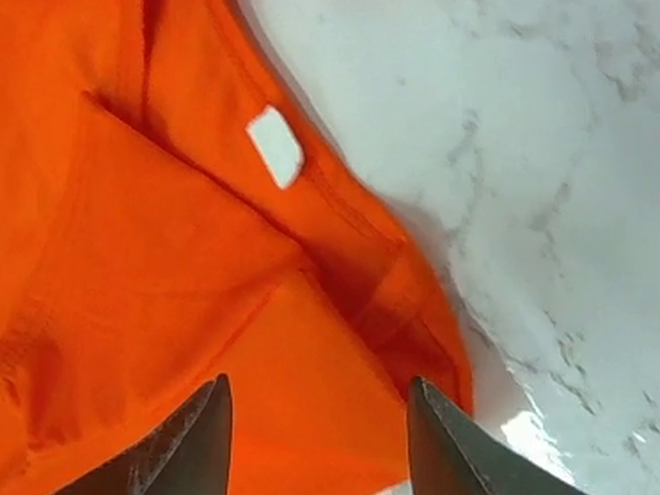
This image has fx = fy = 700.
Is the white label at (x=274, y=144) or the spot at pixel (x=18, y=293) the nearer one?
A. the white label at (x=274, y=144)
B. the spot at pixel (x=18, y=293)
A.
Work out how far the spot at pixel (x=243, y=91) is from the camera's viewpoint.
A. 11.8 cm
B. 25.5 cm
B.
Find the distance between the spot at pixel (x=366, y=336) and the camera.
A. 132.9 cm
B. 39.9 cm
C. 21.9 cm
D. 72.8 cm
C.
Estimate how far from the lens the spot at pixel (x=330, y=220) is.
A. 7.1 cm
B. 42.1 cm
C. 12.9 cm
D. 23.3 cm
D.
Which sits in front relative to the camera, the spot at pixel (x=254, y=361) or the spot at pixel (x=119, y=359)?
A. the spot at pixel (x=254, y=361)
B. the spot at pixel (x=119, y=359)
A.
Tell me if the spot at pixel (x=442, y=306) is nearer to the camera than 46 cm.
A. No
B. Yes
B.
